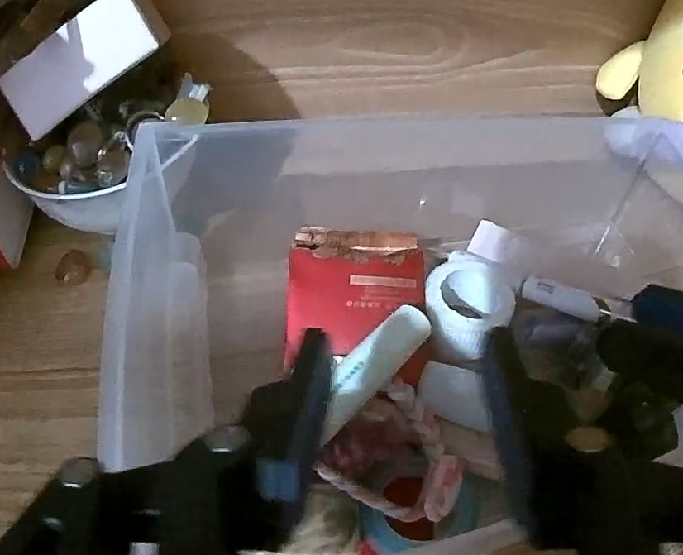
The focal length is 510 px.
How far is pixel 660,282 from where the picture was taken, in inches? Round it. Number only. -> 10
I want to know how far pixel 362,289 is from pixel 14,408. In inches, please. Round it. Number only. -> 6
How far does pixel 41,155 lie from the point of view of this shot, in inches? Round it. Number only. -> 8
